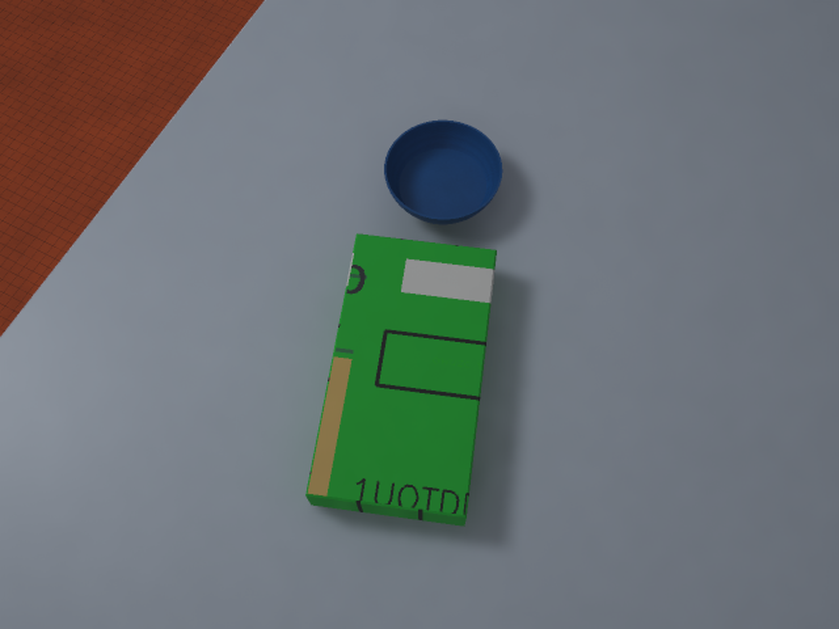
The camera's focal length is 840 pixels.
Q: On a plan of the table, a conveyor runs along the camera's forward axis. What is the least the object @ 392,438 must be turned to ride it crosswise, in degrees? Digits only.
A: 82
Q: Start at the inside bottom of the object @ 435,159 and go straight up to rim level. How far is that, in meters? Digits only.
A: 0.014
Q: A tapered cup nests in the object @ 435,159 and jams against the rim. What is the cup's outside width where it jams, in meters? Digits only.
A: 0.054
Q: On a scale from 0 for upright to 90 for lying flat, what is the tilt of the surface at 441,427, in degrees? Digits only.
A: 90
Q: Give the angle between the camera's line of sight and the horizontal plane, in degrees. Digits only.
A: 66
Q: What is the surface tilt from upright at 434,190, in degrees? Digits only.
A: 90
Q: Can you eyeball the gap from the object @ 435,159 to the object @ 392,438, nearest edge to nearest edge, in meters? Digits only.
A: 0.014
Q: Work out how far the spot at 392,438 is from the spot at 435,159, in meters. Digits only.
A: 0.149
